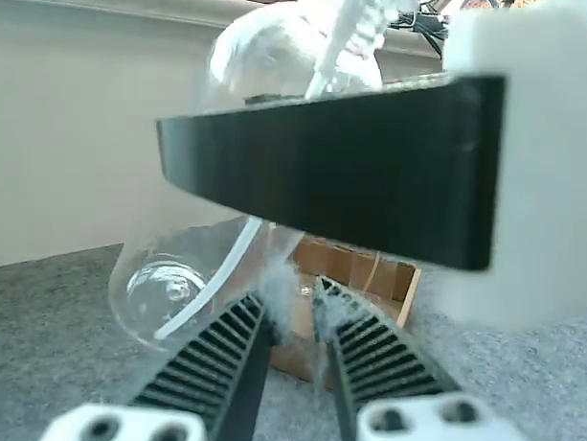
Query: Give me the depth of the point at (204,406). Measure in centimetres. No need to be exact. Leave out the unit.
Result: 8
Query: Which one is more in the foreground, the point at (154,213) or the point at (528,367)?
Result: point at (528,367)
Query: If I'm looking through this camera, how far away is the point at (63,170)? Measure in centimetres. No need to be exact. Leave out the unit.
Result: 43
